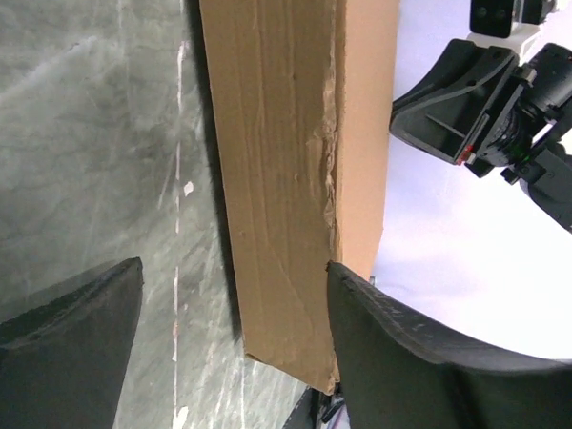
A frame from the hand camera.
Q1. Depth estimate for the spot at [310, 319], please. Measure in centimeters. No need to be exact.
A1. 21

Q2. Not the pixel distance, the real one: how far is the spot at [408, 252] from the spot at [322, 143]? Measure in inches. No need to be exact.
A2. 27

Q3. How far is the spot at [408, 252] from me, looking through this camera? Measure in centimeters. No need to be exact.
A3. 80

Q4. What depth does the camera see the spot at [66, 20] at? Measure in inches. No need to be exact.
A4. 5

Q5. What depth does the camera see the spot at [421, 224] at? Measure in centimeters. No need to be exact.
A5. 78

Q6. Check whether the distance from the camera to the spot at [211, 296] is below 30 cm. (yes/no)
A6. yes

